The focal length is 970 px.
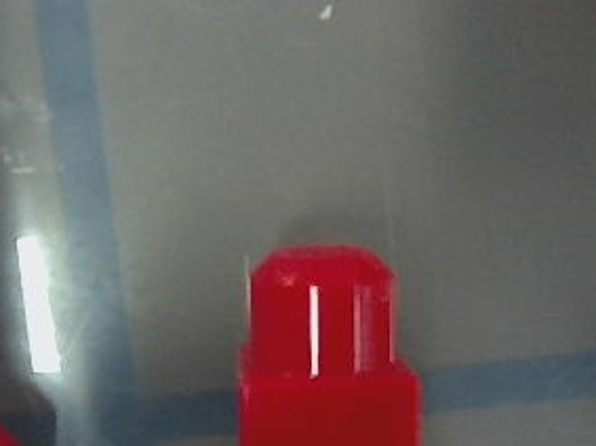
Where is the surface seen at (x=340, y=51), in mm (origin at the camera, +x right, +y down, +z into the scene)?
(8, -33, 192)

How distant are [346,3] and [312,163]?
0.101 ft

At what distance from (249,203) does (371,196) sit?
24mm

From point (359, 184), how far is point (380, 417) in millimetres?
52

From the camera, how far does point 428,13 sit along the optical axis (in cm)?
19.3

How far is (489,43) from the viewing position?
0.194 metres

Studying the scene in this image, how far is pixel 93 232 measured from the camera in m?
0.192

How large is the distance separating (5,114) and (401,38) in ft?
0.254

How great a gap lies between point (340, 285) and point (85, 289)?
5.7cm

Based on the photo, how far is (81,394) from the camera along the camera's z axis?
195 millimetres

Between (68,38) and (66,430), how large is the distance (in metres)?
0.078

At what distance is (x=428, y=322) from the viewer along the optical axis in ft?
0.653

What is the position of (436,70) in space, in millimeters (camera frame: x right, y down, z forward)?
(27, -29, 194)

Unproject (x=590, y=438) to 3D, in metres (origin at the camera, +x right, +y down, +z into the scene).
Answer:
(0.062, 0.046, 0.204)

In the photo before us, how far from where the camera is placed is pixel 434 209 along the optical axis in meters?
0.197

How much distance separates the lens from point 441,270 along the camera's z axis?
0.650ft

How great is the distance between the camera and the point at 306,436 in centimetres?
16.1

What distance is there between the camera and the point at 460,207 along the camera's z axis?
197 millimetres
